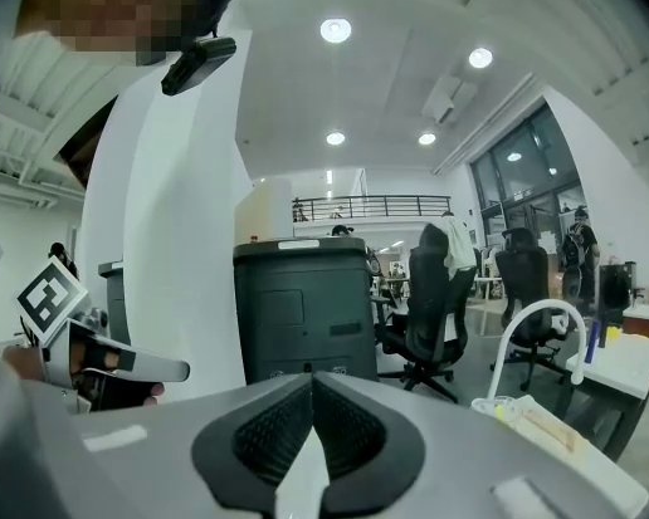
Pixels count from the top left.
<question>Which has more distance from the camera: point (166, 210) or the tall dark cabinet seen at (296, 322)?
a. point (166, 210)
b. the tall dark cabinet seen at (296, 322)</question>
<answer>b.</answer>
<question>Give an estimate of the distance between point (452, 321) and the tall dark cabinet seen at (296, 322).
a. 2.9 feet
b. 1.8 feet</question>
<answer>a.</answer>
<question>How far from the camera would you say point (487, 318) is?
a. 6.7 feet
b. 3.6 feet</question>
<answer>a.</answer>
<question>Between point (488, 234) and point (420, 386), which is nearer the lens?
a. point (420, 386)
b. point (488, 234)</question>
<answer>a.</answer>
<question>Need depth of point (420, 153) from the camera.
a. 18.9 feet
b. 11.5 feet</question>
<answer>a.</answer>
